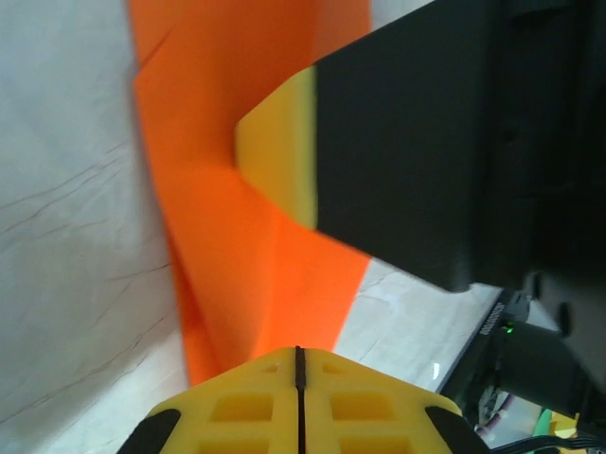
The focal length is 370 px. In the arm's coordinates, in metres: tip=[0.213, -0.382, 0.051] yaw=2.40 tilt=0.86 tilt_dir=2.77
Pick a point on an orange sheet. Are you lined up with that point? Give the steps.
Orange sheet: at (263, 284)
Spot straight below the gripper: (220, 328)
Error right in the image ≈ 0.018 m
Error up in the image ≈ 0.010 m
Image right, in the arm's axes = (cos(yaw), sin(yaw)) = (cos(2.40), sin(2.40)) = (-0.737, 0.675)
Image up, in the arm's axes = (-sin(yaw), cos(yaw)) = (-0.675, -0.737)
Move = error right * image right + error up * image up = 0.018 * (-0.737, 0.675) + 0.010 * (-0.675, -0.737) = (-0.020, 0.005) m
New position = tip + move = (0.213, -0.382) + (-0.020, 0.005) = (0.193, -0.377) m
Distance to move = sqrt((-0.020)^2 + 0.005^2) = 0.021 m
Lined up (within 0.02 m)? 0.021 >= 0.02, so no
